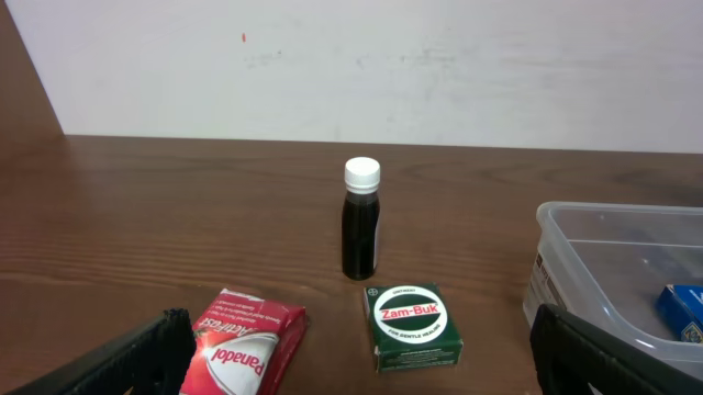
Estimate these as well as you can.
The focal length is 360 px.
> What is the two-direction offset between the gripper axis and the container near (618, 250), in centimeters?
The in-plane displacement from the gripper axis to the container near (618, 250) amounts to 21.4 cm to the right and 9.1 cm down.
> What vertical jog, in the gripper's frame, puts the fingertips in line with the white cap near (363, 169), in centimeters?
The up/down move of the end effector in its own frame that lines it up with the white cap near (363, 169) is 3.4 cm down.
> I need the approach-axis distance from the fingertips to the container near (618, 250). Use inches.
Along the gripper's pointing direction, the container near (618, 250) lies ahead of the fingertips by 6.6 in.
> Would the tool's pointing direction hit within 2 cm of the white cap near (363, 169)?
No.
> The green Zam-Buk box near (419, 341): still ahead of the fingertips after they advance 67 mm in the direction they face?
Yes.
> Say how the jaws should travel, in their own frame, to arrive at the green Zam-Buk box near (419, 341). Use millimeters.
Measured from the fingertips in the gripper's own frame, the green Zam-Buk box near (419, 341) lies 48 mm to the right, 134 mm down and 115 mm forward.
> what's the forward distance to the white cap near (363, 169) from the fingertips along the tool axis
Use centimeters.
Counting only the direction the gripper points, the white cap near (363, 169) is ahead of the jaw tips by 20.0 cm.
